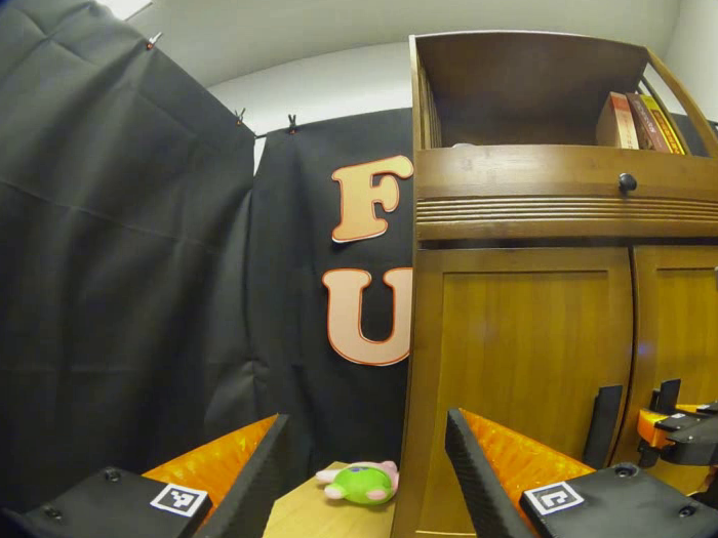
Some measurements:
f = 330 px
Query: The surface at (169,234) is how far from the camera, in centimeters? Leave out the unit.
Result: 78.9
Query: Camera-to-surface at (371,210) range, in centimeters? Leave out the unit.
Result: 102.0
Query: What is the Euclidean distance between the surface at (381,148) and the surface at (169,234), in centimeters? Leave out the unit.
Result: 77.1
Query: how far between the surface at (107,147) and the surface at (371,210)
Report lengths in centimeters. Leave out the unit.
Result: 80.1
Query: What distance separates the surface at (105,291) from the camera, in centimeters? Leave out the unit.
Result: 56.6
